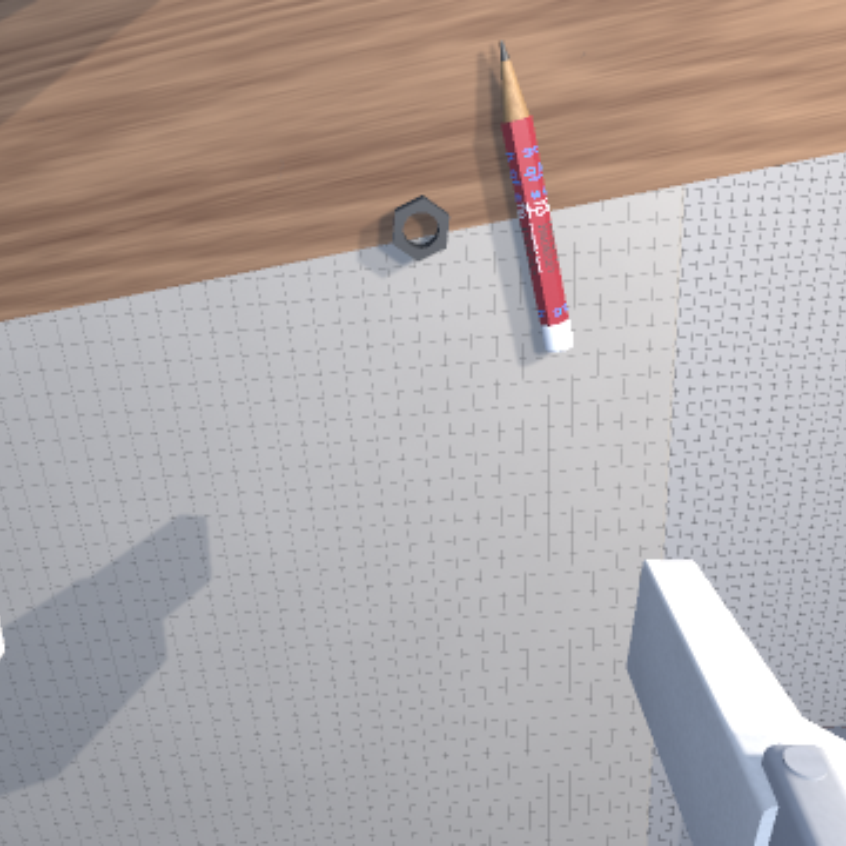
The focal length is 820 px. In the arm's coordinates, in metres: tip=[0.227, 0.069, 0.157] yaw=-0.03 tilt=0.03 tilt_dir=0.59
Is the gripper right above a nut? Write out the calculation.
Nut: pixel (428, 245)
Where the gripper would land: (352, 320)
Error right in the picture ≈ 0.027 m
Error up in the picture ≈ 0.030 m
Picture right, in the arm's axes = (cos(yaw), sin(yaw)) = (cos(-0.03), sin(-0.03)) = (1.000, -0.030)
Picture up, in the arm's axes = (-sin(yaw), cos(yaw)) = (0.030, 1.000)
Move = error right × picture right + error up × picture up = 0.027 × (1.000, -0.030) + 0.030 × (0.030, 1.000) = (0.028, 0.029) m
Target = tip + move = (0.227, 0.069) + (0.028, 0.029) = (0.255, 0.098) m
Distance to move = √(0.028² + 0.029²) = 0.040 m
Lined up (within 0.02 m)? 0.040 ≥ 0.02, so no
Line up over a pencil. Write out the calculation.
Pencil: pixel (534, 212)
Where the gripper would land: (352, 320)
Error right in the picture ≈ 0.064 m
Error up in the picture ≈ 0.042 m
Picture right, in the arm's axes = (cos(yaw), sin(yaw)) = (cos(-0.03), sin(-0.03)) = (1.000, -0.030)
Picture up, in the arm's axes = (-sin(yaw), cos(yaw)) = (0.030, 1.000)
Move = error right × picture right + error up × picture up = 0.064 × (1.000, -0.030) + 0.042 × (0.030, 1.000) = (0.065, 0.040) m
Target = tip + move = (0.227, 0.069) + (0.065, 0.040) = (0.292, 0.109) m
Distance to move = √(0.065² + 0.040²) = 0.076 m
Lined up before the move (within 0.02 m)? 0.076 ≥ 0.02, so no
